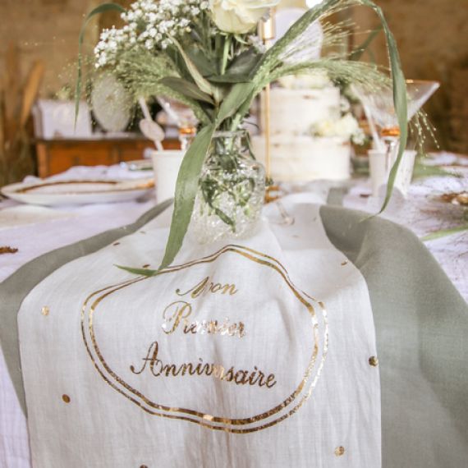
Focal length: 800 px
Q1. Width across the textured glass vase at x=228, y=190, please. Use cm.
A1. 8.2

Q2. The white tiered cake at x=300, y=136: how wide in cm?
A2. 19.2

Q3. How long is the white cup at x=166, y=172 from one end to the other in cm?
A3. 8.2

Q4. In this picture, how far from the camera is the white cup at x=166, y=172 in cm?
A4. 125.3

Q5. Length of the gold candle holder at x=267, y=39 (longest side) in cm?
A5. 28.4

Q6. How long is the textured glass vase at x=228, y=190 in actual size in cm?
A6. 13.7

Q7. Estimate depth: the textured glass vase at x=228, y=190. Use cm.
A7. 98.4

